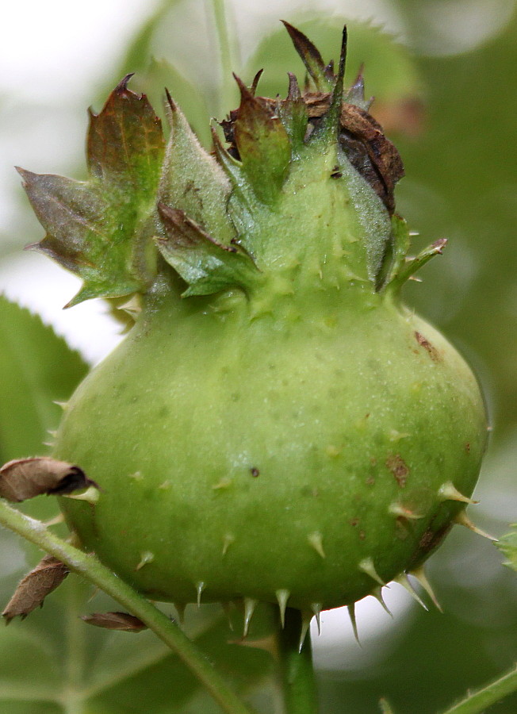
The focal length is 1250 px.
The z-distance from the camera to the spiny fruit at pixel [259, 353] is 3.9 inches.
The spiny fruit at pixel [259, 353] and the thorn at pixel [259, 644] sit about 1.1 inches from each other.
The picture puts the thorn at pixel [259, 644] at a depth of 4.3 inches.
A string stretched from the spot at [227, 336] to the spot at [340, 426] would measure 0.5 inches.
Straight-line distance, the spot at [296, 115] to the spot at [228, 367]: 0.8 inches.
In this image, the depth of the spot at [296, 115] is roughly 3.9 inches.
